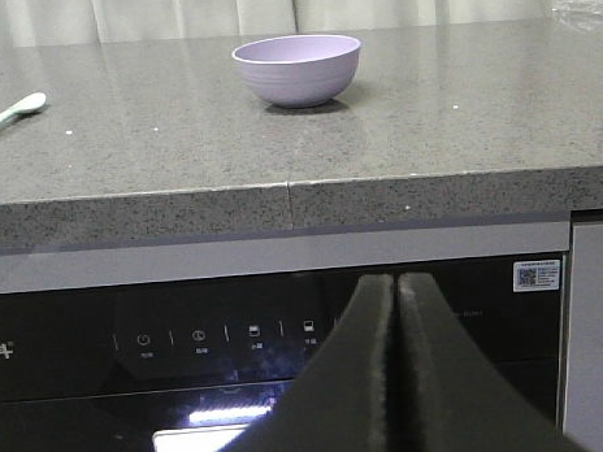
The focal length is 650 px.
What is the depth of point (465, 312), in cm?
57.3
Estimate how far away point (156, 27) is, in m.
1.096
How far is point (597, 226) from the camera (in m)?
0.540
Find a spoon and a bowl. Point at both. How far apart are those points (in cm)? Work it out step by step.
Spoon: at (31, 103), depth ≈ 70.8 cm
Bowl: at (295, 70), depth ≈ 62.3 cm
Difference across the image ≈ 29.5 cm
Depth difference = 70.8 - 62.3 = 8.5 cm
Straight-line distance = √(difference across the image² + depth difference²) = √(29.5² + 8.5²) = 30.7 cm
